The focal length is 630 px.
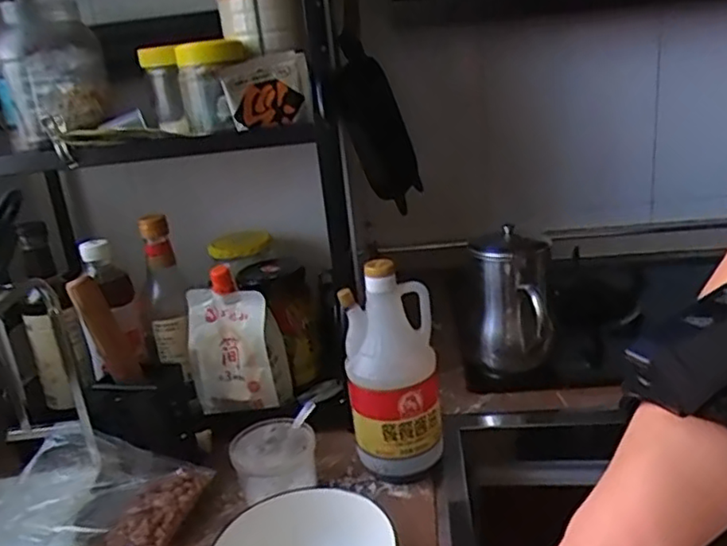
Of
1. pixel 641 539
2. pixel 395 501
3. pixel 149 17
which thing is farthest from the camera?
pixel 149 17

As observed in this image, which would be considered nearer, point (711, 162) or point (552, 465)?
point (552, 465)

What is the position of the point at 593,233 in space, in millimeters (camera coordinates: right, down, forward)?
(437, -75, 1200)

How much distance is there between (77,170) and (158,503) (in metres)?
0.359

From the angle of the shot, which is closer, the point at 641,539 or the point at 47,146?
the point at 641,539

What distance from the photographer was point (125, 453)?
2.134 ft

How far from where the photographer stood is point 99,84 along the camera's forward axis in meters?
0.773

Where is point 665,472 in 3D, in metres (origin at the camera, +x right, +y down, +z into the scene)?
(0.131, 0.086, 0.274)

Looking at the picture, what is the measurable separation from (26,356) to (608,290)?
0.839 metres

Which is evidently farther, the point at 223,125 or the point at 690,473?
the point at 223,125

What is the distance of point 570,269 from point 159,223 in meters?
0.696

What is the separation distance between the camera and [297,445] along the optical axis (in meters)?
0.621

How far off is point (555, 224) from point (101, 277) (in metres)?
0.839

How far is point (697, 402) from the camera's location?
0.879 feet

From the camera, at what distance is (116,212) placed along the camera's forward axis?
79.4cm

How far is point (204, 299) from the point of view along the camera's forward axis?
72.5 cm

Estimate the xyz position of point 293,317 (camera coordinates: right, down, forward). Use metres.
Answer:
(-0.083, 0.053, 0.751)

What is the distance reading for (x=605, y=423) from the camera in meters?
0.687

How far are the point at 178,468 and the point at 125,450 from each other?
0.069 m

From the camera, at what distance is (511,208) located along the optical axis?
3.985ft

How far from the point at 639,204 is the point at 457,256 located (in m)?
0.351

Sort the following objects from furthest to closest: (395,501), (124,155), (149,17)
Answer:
(149,17) → (124,155) → (395,501)

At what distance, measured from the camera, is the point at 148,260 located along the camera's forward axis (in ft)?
2.371
